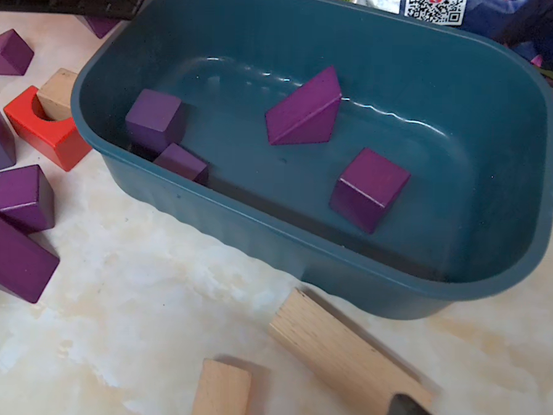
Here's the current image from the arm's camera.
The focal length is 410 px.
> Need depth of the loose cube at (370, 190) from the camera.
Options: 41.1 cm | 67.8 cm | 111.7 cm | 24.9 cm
24.9 cm
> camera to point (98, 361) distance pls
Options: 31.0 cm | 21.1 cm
21.1 cm
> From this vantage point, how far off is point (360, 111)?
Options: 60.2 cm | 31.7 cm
31.7 cm
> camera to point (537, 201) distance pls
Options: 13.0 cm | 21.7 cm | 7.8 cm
21.7 cm
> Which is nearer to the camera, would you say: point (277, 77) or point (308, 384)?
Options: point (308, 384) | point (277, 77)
point (308, 384)
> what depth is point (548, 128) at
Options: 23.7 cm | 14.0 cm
23.7 cm
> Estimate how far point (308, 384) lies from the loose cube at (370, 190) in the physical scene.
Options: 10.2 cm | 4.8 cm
10.2 cm
